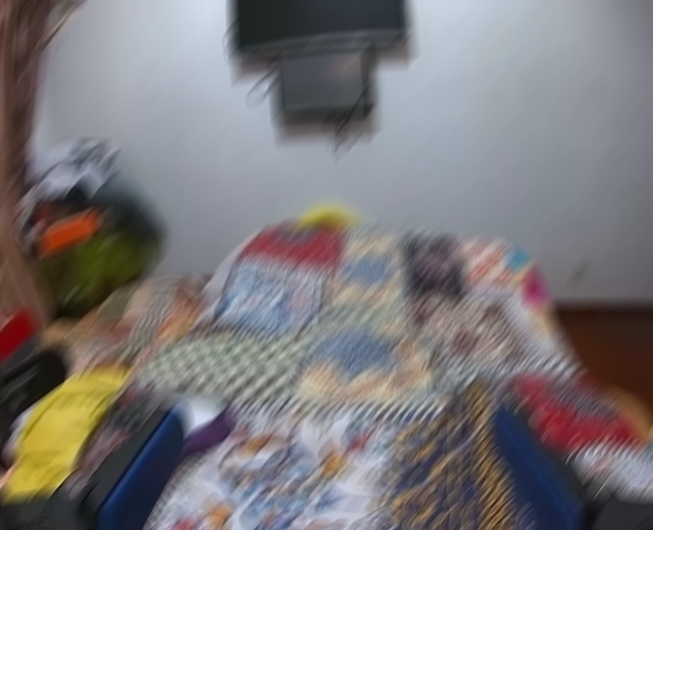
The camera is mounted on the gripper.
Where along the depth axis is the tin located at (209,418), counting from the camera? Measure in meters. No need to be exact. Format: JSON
{"value_m": 0.3}
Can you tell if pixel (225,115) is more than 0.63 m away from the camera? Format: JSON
{"value": true}
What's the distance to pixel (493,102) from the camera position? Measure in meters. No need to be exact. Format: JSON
{"value_m": 1.3}
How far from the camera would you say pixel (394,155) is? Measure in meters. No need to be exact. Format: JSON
{"value_m": 1.5}
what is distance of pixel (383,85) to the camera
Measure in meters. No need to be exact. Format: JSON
{"value_m": 1.4}
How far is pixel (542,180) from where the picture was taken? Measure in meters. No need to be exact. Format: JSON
{"value_m": 1.4}
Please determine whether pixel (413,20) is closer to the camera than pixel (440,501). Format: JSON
{"value": false}
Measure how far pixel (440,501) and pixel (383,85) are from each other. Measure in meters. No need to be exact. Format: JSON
{"value_m": 1.5}
